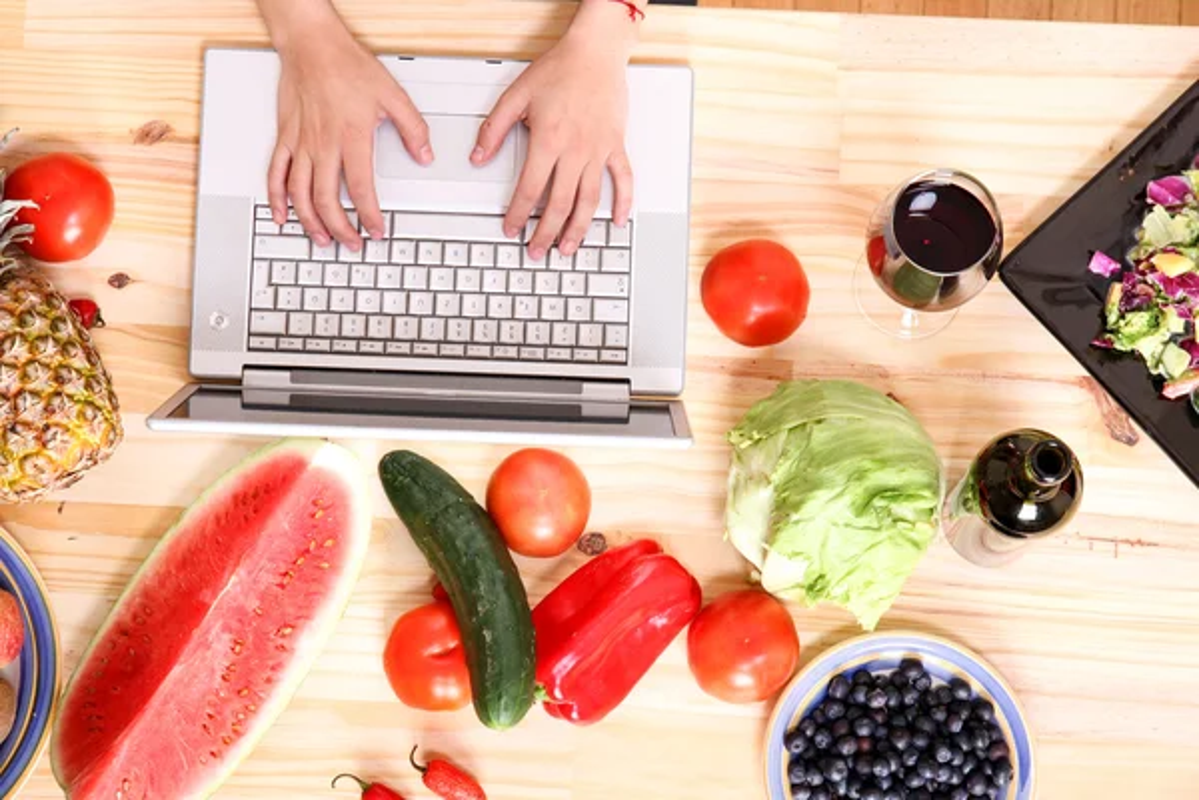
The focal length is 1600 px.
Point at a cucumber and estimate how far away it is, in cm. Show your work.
Pixel: (470, 583)
Edge pixels: (414, 453), (526, 713)
Size in pixels = √((526 − 414)² + (713 − 453)²) = 283 px
Real size ≈ 20.1 cm
Distance = focal length × real size / size in pixels = 1600 × 20.1 / 283 = 113.6 cm
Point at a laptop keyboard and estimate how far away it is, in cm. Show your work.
Pixel: (440, 291)
Edge pixels: (252, 287), (628, 299)
Size in pixels = √((628 − 252)² + (299 − 287)²) = 376 px
Real size ≈ 27.3 cm
Distance = focal length × real size / size in pixels = 1600 × 27.3 / 376 = 116.2 cm
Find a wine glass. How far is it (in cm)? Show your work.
Pixel: (928, 253)
Edge pixels: (882, 331), (974, 179)
Size in pixels = √((974 − 882)² + (331 − 179)²) = 178 px
Real size ≈ 12.3 cm
Distance = focal length × real size / size in pixels = 1600 × 12.3 / 178 = 110.6 cm
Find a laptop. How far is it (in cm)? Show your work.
Pixel: (436, 281)
Edge pixels: (196, 273), (684, 289)
Size in pixels = √((684 − 196)² + (289 − 273)²) = 488 px
Real size ≈ 35.4 cm
Distance = focal length × real size / size in pixels = 1600 × 35.4 / 488 = 116.1 cm
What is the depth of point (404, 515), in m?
1.156
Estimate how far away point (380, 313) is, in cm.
116.2
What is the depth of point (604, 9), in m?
1.168
